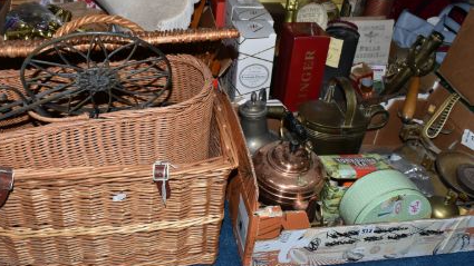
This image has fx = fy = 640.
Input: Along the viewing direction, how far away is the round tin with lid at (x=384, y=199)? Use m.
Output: about 1.50 m
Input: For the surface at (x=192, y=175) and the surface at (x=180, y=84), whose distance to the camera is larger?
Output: the surface at (x=180, y=84)
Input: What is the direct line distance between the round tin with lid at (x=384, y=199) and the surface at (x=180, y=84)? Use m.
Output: about 0.56 m
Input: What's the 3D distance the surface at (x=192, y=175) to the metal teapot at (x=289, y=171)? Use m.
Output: about 0.26 m
